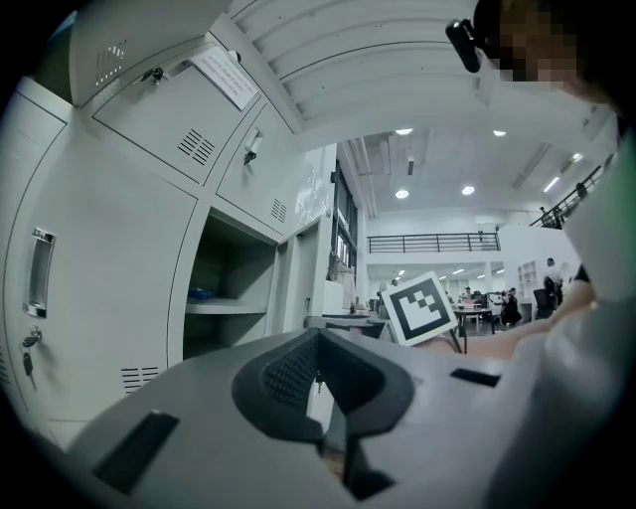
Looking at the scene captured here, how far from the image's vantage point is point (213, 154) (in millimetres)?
260

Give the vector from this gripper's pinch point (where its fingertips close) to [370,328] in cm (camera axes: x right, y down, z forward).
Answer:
(5.7, 3.7, 5.7)

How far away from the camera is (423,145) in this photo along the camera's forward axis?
3.38 meters

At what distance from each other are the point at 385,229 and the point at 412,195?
185.3 cm

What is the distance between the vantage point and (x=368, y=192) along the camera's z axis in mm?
5294

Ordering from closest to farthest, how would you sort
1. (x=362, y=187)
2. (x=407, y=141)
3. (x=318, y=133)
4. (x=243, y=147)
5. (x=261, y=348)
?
(x=261, y=348) < (x=243, y=147) < (x=318, y=133) < (x=407, y=141) < (x=362, y=187)

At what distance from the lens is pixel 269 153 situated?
427 millimetres

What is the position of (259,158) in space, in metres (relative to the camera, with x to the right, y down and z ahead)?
(-0.170, -0.286, 0.390)

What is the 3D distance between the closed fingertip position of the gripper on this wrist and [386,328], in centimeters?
7.7

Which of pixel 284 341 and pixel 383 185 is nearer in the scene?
pixel 284 341

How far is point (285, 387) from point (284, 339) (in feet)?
0.09

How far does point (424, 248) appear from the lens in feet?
18.11

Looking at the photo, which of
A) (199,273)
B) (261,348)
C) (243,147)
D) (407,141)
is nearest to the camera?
(261,348)

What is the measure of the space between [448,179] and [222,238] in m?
6.98

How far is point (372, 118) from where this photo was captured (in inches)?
39.27

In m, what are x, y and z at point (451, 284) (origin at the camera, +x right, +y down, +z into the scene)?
(6.127, 1.398, 5.443)

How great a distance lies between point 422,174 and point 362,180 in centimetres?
228.5

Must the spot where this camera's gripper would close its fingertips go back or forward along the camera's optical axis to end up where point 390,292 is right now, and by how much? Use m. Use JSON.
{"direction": "forward", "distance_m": 0.043}

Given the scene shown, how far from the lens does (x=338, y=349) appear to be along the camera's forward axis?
8.3 cm

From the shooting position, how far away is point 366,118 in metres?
1.01

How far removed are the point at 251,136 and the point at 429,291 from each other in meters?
0.54

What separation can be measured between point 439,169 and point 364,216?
3332 mm

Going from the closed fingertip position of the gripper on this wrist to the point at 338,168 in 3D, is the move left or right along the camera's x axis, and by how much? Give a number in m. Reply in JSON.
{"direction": "right", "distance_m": 0.578}

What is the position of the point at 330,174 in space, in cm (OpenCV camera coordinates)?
(22.3, -132.0, 231.6)

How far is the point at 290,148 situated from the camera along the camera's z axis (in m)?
0.53

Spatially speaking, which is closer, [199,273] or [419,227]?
[199,273]
